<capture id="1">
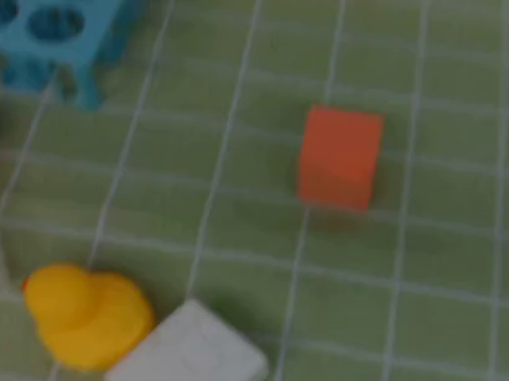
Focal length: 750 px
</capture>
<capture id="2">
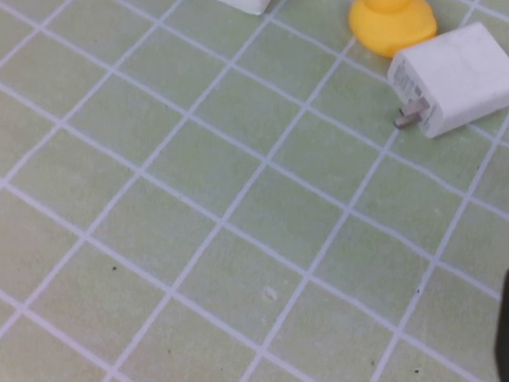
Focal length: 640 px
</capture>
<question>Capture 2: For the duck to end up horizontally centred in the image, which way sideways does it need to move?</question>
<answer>Left</answer>
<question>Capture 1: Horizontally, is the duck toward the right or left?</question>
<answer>Left</answer>
